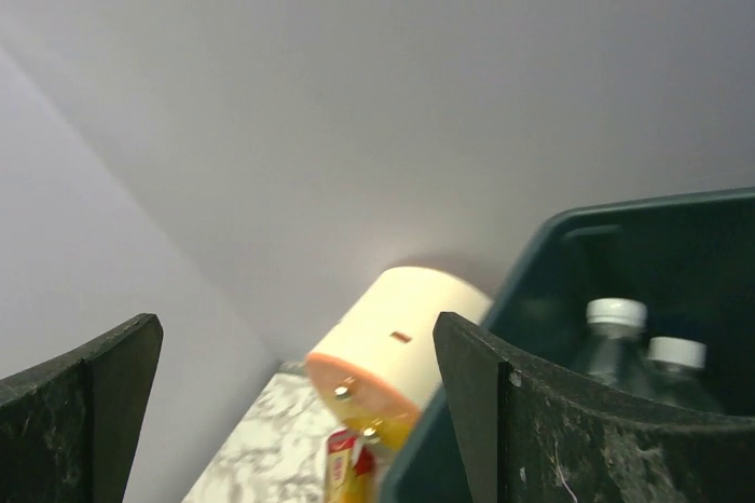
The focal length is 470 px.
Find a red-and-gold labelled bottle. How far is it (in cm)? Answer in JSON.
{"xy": [348, 477], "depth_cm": 64.1}
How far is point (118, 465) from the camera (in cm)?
11.5
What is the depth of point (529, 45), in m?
0.376
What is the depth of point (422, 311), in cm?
54.0
